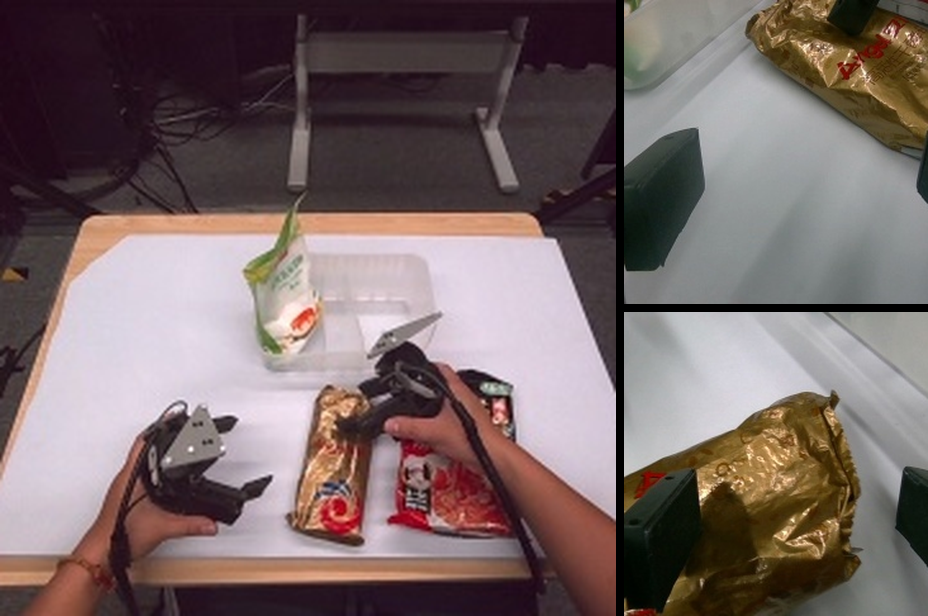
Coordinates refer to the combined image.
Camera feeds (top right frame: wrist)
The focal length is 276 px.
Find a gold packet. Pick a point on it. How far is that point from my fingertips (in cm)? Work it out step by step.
Where the fingertips would meet: at (805, 140), depth ≈ 10.8 cm
Gold packet: at (917, 81), depth ≈ 15.2 cm
Ahead = object depth - fingertip depth = 15.2 - 10.8 = 4.4 cm
Right of the fingertips ≈ 6.4 cm
Down from the fingertips ≈ -3.5 cm
Distance = √(ahead² + right² + down²) = √(4.4² + 6.4² + (-3.5)²) = 8.5 cm
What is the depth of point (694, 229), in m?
0.137
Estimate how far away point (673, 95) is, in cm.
19.2
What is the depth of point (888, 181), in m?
0.148
